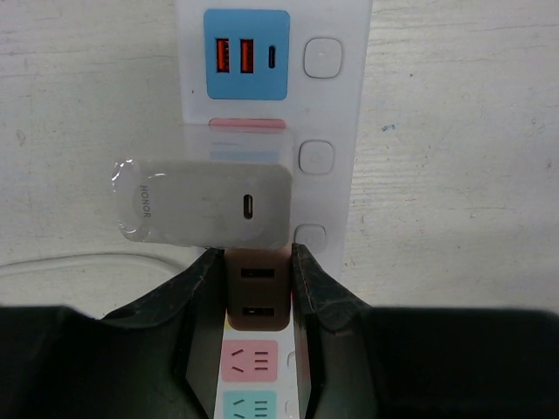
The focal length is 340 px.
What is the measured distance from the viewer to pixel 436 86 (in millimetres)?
174

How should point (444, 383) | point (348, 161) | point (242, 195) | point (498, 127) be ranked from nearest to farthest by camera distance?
point (444, 383) < point (242, 195) < point (348, 161) < point (498, 127)

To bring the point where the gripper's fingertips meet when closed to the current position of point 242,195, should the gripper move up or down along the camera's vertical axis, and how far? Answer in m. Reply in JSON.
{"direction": "up", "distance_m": 0.022}

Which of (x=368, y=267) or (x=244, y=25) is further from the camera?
(x=368, y=267)

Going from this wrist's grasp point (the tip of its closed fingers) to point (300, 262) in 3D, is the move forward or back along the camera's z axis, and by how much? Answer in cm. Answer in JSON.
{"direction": "back", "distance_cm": 3.1}

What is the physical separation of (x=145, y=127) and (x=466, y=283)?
0.715 ft

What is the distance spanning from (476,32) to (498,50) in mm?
15

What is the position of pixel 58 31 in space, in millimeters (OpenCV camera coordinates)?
(-102, -86, 161)

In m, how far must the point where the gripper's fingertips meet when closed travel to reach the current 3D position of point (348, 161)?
0.058

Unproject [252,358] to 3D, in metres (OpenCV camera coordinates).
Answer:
(-0.012, 0.085, 0.198)

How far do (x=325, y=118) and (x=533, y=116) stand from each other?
120 mm

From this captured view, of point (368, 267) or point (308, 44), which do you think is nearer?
point (308, 44)

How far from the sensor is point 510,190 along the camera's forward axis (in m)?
0.197

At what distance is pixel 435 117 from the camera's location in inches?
7.08

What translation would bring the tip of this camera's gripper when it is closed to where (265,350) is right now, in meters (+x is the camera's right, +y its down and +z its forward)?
(0.001, 0.063, 0.050)

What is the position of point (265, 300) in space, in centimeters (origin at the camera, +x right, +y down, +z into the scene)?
(-0.3, 3.0, 11.6)

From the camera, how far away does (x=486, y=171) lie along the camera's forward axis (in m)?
0.192

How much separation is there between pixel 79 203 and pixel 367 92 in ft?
0.561

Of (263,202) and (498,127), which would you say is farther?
(498,127)

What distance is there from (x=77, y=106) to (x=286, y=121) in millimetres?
111

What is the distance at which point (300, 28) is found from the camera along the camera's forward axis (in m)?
0.134

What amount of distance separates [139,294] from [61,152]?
98mm

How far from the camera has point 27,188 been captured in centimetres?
19.2

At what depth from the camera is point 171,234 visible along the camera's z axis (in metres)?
0.108

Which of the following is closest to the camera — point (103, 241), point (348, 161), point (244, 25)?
point (244, 25)

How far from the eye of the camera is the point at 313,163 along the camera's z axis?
0.512ft

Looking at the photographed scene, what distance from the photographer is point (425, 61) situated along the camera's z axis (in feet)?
0.554
